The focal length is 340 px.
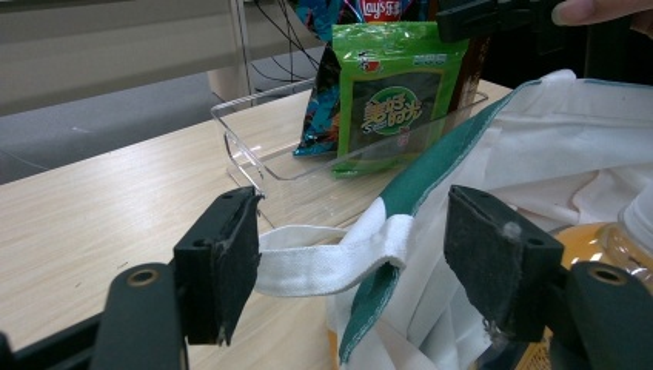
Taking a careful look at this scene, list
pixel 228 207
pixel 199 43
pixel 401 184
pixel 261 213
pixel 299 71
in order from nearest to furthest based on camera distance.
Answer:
pixel 228 207, pixel 401 184, pixel 261 213, pixel 199 43, pixel 299 71

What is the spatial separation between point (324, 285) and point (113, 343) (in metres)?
0.11

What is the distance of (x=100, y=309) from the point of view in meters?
0.25

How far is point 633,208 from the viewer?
0.10 m

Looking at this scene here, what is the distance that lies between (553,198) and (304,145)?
0.25 m

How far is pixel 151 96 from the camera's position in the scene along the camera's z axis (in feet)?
6.67

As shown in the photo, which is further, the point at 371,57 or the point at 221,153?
the point at 221,153

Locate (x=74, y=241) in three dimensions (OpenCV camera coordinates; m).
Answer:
(-0.229, 0.051, 0.302)

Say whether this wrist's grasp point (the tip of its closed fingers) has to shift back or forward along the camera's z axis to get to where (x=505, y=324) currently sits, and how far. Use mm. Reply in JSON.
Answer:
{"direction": "back", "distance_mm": 39}

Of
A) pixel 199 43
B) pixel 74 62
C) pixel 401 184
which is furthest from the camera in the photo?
pixel 199 43

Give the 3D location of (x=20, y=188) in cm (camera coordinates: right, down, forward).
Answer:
(-33.1, 0.4, 36.0)

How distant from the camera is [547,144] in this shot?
0.816 feet

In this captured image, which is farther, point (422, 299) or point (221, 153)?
point (221, 153)

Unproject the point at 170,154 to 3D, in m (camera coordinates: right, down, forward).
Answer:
(-0.193, -0.038, 0.412)

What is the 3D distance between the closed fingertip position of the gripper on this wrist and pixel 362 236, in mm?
75

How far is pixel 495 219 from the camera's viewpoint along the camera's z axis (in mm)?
81

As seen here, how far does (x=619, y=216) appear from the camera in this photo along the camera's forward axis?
109 mm

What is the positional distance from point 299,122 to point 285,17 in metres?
1.28

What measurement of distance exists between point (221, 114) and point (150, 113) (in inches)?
69.92

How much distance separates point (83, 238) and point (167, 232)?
0.07 m

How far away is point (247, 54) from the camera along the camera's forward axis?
1.56 meters

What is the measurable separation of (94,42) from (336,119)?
1291 mm

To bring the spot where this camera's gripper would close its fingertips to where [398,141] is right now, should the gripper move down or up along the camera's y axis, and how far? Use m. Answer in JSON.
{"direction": "up", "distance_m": 0.048}

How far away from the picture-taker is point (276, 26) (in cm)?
155.6

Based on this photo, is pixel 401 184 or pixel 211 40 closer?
pixel 401 184

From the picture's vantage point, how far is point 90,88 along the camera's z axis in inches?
50.15

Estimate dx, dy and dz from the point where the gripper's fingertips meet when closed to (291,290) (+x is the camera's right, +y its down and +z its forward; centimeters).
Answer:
(-2.6, 4.3, 4.9)
